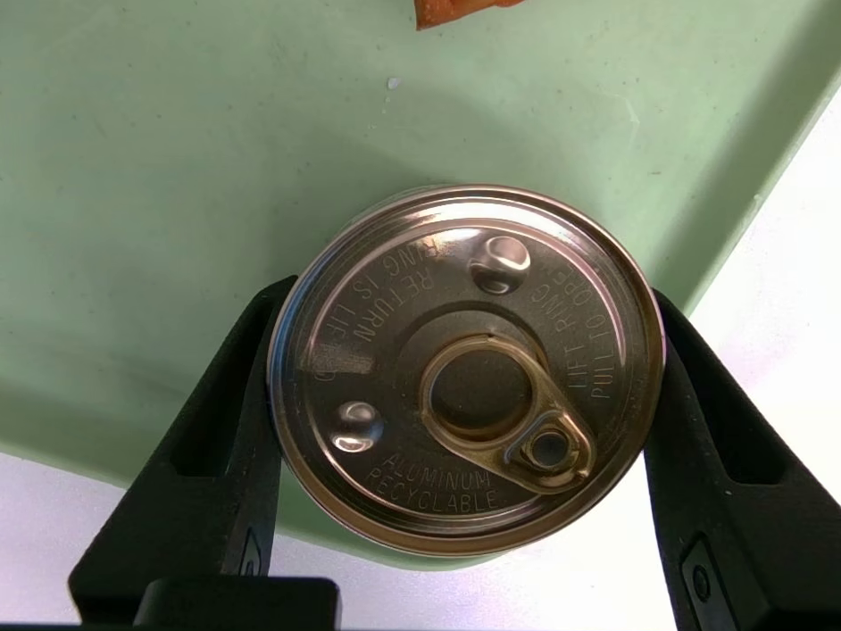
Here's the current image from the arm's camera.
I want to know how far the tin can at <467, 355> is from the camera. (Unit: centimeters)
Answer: 9.3 cm.
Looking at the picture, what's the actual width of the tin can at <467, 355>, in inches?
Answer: 2.6 in.
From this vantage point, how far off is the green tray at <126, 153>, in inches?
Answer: 4.1 in.
